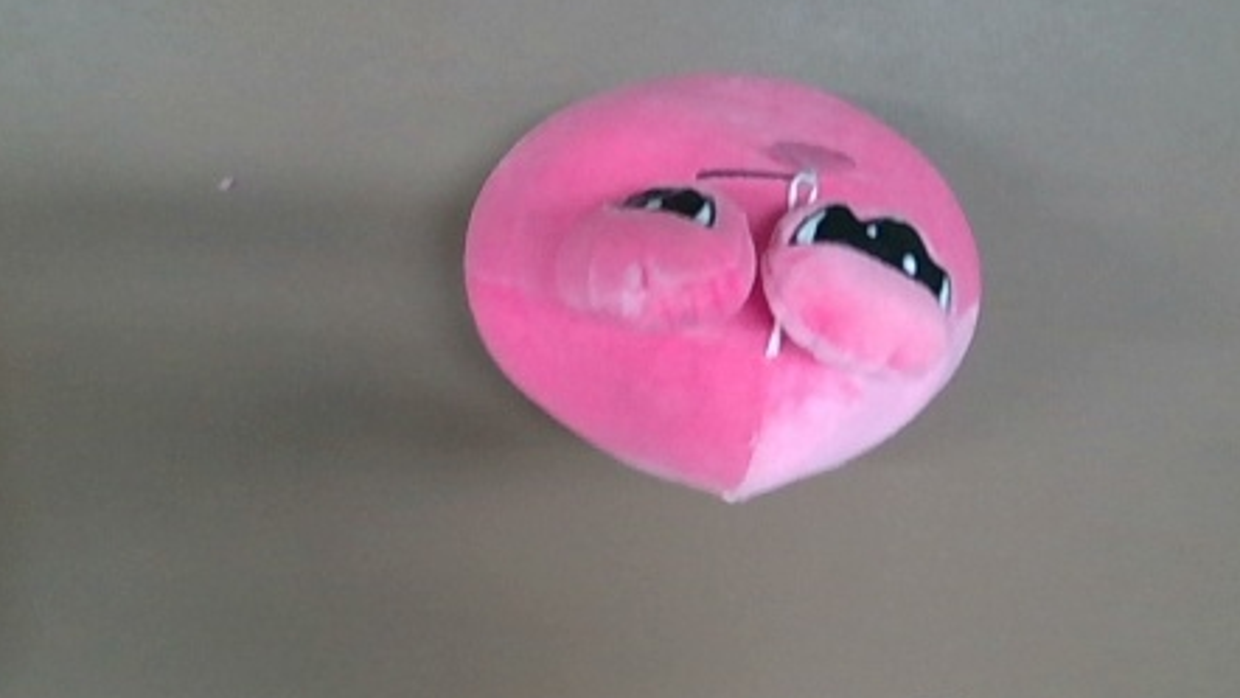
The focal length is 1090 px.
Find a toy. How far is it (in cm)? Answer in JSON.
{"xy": [725, 267], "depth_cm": 28.3}
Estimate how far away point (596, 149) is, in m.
0.361
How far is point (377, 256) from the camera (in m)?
0.479
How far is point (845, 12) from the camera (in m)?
0.448
